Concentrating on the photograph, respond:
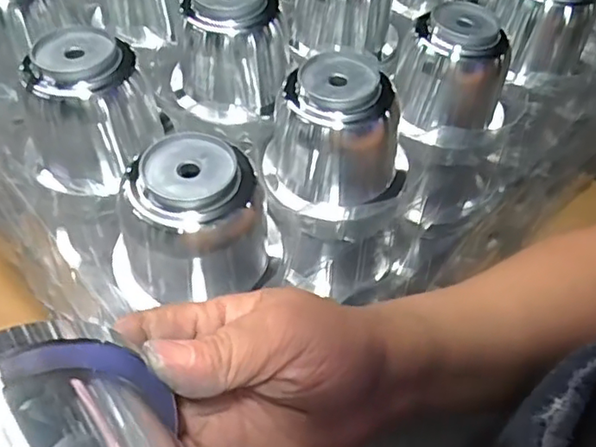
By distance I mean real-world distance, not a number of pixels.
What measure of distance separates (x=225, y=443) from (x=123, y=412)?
6.9 centimetres

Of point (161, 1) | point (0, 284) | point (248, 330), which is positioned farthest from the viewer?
point (0, 284)

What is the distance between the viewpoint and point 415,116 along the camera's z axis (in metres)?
0.425

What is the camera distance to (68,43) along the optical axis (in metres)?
0.348

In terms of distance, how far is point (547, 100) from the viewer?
46.8cm

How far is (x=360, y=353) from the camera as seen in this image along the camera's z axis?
0.232 meters

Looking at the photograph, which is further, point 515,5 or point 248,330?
point 515,5

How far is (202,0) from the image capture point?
380 mm

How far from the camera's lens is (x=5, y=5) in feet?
1.308

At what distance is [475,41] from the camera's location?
1.236 feet

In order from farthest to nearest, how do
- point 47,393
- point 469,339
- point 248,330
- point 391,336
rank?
1. point 469,339
2. point 391,336
3. point 248,330
4. point 47,393

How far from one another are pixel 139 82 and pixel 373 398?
22.9cm

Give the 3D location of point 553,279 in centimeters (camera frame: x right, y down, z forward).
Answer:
(12.9, 2.8, 30.5)

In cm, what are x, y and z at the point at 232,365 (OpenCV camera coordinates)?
(-2.2, 4.9, 21.6)

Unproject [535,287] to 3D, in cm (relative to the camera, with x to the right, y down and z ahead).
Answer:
(11.8, 3.2, 30.0)

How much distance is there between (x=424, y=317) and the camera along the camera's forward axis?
267 mm

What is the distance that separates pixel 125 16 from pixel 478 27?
0.855 ft

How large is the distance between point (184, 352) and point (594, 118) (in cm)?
49.2

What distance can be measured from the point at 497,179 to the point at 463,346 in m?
0.307

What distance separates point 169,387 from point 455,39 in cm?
28.2

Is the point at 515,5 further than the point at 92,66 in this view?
Yes

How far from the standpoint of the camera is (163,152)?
0.973ft

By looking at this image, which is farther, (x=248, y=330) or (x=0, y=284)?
(x=0, y=284)
